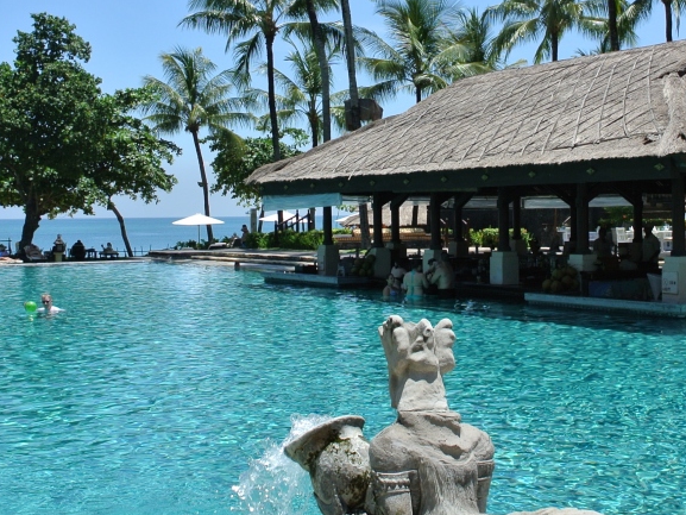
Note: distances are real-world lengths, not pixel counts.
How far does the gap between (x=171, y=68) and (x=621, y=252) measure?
30.9m

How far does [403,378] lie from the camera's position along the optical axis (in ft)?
12.5

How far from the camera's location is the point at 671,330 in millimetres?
15345

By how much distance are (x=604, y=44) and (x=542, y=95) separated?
18.8 m

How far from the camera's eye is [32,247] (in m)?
39.5

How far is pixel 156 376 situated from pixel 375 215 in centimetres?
1423

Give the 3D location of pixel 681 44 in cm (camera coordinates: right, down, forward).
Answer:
(731, -459, 2109)

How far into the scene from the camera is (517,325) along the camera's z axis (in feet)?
54.6

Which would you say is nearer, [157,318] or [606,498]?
[606,498]

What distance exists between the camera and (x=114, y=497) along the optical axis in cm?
804

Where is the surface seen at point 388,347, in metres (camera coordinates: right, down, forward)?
(0.18, 0.34, 3.89)

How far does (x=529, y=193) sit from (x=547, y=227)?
1663cm

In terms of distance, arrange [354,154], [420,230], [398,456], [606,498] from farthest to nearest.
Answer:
[420,230] → [354,154] → [606,498] → [398,456]

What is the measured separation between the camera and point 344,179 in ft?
76.9

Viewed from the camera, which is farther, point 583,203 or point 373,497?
point 583,203

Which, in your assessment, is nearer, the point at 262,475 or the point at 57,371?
the point at 262,475

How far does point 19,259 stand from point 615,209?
2564cm

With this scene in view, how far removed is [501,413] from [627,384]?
2.00m

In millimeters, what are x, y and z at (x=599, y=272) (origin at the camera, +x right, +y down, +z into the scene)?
(4982, 303, 19316)

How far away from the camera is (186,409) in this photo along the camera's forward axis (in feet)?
36.2

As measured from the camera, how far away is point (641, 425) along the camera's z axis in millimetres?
9303

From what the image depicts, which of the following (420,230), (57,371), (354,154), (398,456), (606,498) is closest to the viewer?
(398,456)

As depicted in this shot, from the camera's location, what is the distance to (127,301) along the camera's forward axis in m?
23.9
